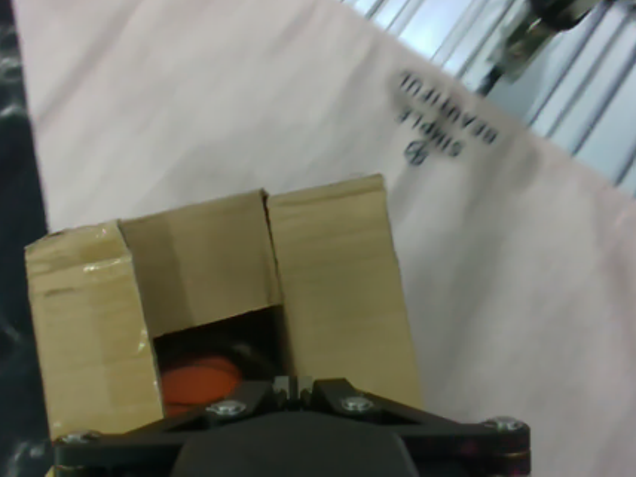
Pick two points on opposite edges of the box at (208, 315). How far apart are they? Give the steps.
Real span ≈ 16.3 cm
Opposite edges: (36, 338), (400, 290)
Span in pixels = √((400 - 36)² + (338 - 290)²) = 367 px
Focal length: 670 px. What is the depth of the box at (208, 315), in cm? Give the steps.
Depth = focal length × real span / span in pixels = 670 × 16.3 / 367 = 29.8 cm
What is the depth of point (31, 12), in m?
0.460
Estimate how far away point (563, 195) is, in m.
0.491
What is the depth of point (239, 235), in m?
0.323
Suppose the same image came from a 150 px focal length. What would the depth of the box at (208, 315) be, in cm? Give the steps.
Depth = focal length × real span / span in pixels = 150 × 16.3 / 367 = 6.7 cm
